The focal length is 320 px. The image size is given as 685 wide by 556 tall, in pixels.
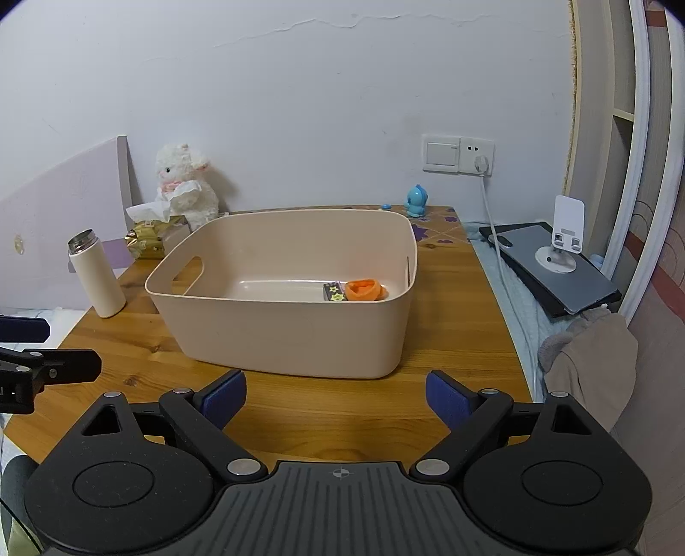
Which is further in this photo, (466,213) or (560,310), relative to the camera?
(466,213)

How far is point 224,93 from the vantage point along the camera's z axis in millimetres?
607

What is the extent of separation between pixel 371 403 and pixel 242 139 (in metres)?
0.67

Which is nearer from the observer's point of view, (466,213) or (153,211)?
(153,211)

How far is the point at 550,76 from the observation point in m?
0.48

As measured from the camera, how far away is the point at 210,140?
681 millimetres

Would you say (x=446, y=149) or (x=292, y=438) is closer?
(x=292, y=438)

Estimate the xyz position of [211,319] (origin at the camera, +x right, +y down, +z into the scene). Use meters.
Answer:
(-0.118, 0.018, 0.286)

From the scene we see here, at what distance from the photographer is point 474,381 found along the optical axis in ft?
1.06

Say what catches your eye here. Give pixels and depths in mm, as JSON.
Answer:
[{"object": "white plush toy", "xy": [186, 184], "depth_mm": 644}, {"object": "white thermos", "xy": [96, 276], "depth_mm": 425}, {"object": "phone stand", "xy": [561, 265], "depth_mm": 541}, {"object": "orange toy", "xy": [363, 290], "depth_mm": 440}, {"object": "beige plastic bin", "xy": [283, 338], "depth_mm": 291}, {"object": "gold tissue box", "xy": [156, 240], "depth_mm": 604}]

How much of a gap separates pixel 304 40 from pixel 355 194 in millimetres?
396

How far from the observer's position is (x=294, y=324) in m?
0.28

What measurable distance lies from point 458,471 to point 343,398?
0.907 ft

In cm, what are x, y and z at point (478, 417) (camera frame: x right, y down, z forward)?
(3.8, 3.1, 7.6)

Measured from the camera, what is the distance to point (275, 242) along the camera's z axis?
455mm

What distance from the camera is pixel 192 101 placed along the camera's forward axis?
0.62 metres

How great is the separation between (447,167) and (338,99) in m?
0.29

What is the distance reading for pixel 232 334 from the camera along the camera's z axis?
0.30 m
